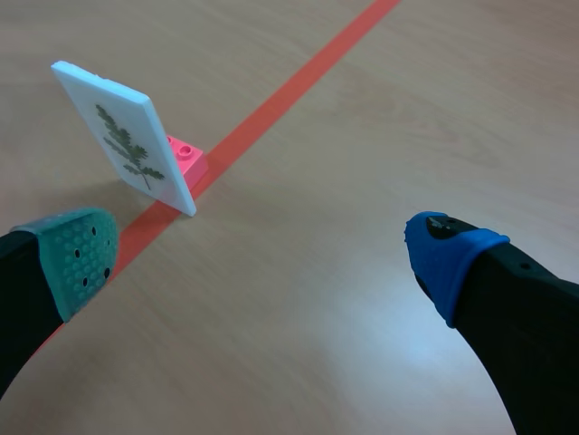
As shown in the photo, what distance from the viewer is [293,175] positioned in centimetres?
25.0

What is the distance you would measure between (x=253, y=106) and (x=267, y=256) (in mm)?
132

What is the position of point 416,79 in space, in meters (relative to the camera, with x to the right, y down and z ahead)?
(0.104, -0.117, 0.303)

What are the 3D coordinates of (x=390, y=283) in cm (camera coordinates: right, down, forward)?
(5.7, 4.0, 21.1)

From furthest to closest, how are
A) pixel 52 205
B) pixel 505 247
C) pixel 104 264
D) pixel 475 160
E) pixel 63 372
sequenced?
1. pixel 475 160
2. pixel 52 205
3. pixel 63 372
4. pixel 104 264
5. pixel 505 247

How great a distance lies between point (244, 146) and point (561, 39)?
1.056 feet

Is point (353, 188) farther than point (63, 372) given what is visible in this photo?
Yes

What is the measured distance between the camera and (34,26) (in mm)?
337

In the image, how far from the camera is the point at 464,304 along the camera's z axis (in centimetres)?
8.9

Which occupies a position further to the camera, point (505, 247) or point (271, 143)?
point (271, 143)

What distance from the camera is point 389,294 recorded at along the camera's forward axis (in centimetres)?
20.8

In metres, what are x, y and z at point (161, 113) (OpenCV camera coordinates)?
(-0.106, -0.081, 0.280)

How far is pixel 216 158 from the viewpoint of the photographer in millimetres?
258

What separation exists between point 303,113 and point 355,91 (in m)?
0.051

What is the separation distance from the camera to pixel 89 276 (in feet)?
0.320

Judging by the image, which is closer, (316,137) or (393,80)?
(316,137)

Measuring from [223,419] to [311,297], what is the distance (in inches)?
3.03

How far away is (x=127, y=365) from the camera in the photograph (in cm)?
18.7

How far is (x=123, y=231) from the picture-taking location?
0.746 ft

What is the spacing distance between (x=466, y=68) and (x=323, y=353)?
0.274m

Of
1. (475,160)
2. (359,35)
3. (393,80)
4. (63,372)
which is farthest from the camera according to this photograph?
(359,35)

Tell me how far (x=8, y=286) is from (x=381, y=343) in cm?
17.1

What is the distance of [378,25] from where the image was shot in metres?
0.342
